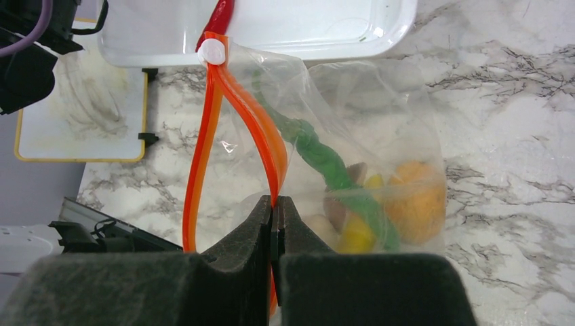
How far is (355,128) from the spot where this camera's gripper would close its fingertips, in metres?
0.28

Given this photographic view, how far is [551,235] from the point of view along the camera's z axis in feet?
0.98

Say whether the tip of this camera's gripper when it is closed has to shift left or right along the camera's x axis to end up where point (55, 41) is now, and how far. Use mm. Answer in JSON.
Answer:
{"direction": "left", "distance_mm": 267}

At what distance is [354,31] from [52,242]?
1.818 ft

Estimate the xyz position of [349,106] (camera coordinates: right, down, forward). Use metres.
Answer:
(0.083, -0.081, 0.409)

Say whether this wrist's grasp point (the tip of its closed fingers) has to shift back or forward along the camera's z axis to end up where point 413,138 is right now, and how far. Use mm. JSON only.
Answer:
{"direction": "forward", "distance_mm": 227}

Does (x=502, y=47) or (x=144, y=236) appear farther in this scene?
(x=144, y=236)

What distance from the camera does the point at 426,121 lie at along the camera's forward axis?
369 mm

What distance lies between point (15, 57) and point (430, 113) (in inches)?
18.71

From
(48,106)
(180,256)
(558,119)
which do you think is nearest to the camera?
(180,256)

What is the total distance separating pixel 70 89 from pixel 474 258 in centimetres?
71.7

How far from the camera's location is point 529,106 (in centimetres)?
32.3

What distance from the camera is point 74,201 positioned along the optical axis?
70.4 cm

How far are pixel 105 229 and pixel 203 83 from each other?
1.227ft

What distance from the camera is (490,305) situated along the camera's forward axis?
0.31m

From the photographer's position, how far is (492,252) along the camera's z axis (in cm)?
31.8

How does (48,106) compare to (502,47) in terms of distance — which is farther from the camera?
(48,106)

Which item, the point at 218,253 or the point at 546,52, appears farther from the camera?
the point at 546,52

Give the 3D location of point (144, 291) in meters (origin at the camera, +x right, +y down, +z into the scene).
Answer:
(-0.016, 0.013, 0.031)

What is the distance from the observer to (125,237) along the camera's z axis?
0.59 m

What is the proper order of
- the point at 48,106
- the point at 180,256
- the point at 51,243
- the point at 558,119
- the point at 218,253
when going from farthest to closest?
the point at 48,106 → the point at 51,243 → the point at 558,119 → the point at 218,253 → the point at 180,256

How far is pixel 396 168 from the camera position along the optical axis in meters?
0.38

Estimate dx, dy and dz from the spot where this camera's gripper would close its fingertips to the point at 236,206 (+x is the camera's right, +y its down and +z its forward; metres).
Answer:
(-0.080, 0.050, 0.333)

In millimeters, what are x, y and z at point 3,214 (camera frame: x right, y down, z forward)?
(-617, 106, 626)

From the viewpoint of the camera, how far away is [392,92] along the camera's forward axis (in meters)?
0.39

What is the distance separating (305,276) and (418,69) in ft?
1.36

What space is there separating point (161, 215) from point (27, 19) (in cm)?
35.6
